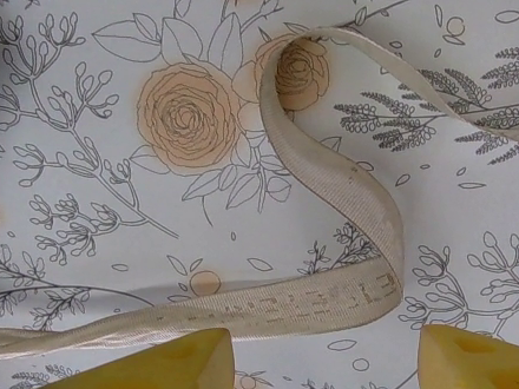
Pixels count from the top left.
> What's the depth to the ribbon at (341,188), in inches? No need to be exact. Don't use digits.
Six inches
